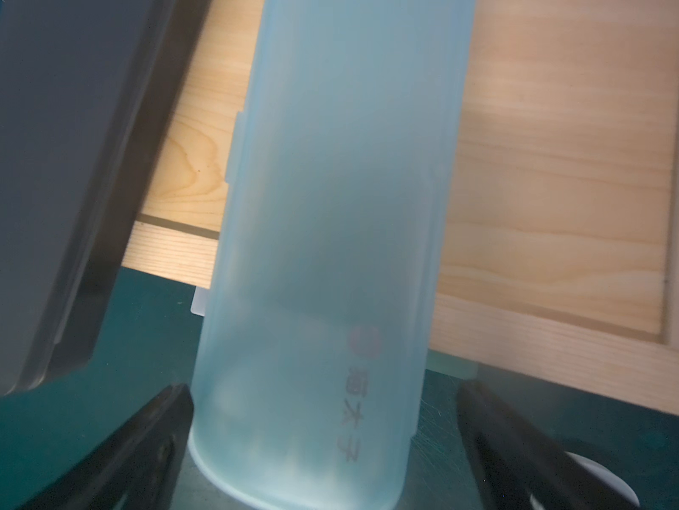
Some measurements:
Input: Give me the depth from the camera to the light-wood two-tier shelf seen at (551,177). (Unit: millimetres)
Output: About 122 mm.
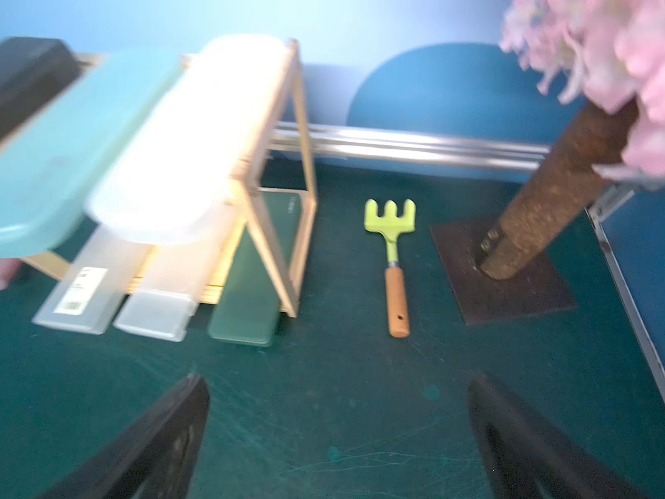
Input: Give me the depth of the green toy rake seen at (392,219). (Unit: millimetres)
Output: About 420 mm.
